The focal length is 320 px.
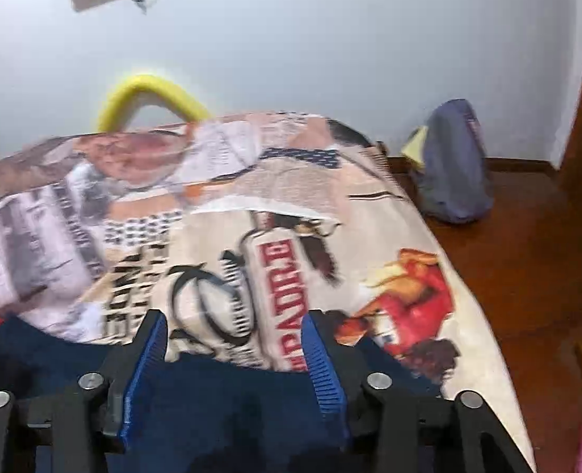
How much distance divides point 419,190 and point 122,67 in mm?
1231

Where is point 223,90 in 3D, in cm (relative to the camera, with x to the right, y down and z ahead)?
(-23.5, -54.7, 110.5)

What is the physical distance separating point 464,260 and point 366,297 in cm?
86.1

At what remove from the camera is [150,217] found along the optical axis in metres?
0.41

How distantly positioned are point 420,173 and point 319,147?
2.900 feet

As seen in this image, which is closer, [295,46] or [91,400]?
[91,400]

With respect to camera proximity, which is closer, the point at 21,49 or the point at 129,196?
the point at 129,196

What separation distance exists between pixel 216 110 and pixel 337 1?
62.3 centimetres

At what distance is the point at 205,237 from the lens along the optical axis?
0.36 m

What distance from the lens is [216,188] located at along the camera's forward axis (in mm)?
407

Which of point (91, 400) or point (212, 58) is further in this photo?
point (212, 58)

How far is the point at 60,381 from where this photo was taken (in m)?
0.20

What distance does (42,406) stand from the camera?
0.180ft

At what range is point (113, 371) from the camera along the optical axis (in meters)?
0.07

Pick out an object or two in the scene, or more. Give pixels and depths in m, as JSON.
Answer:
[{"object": "purple bag", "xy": [452, 170], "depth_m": 1.100}]

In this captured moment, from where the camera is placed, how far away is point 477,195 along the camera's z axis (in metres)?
1.08

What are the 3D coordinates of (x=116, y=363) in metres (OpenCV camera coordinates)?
(-0.046, 0.035, 0.074)

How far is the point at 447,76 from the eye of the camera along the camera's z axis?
43.66 inches
